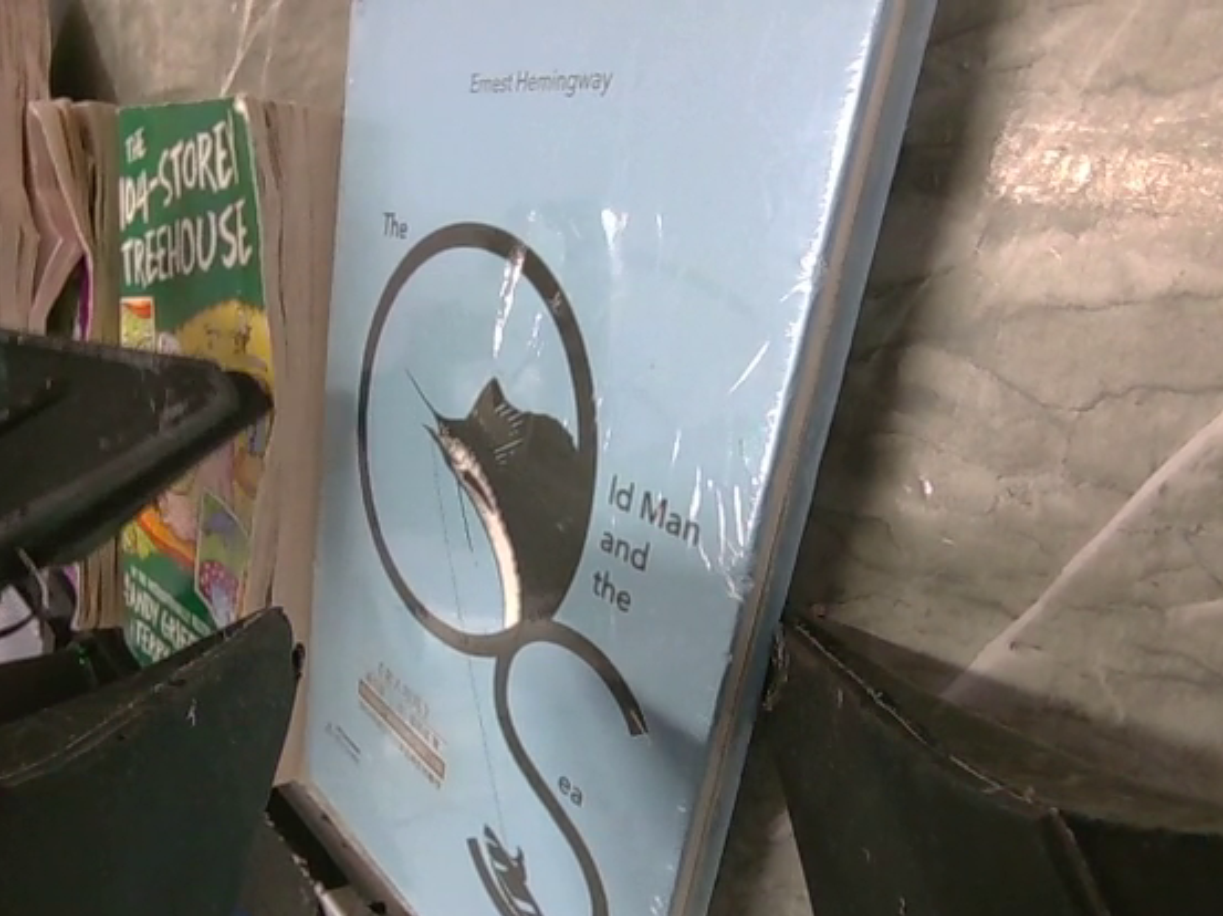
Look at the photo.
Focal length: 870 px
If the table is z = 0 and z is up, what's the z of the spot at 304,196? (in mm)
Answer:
17 mm
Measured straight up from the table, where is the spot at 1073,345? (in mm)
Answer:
0 mm
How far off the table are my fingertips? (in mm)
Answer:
32 mm
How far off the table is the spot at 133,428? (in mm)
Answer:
62 mm
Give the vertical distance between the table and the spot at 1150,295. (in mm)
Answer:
0 mm
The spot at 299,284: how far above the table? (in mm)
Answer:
18 mm
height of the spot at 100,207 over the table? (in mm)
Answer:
27 mm
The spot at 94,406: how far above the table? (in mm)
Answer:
68 mm
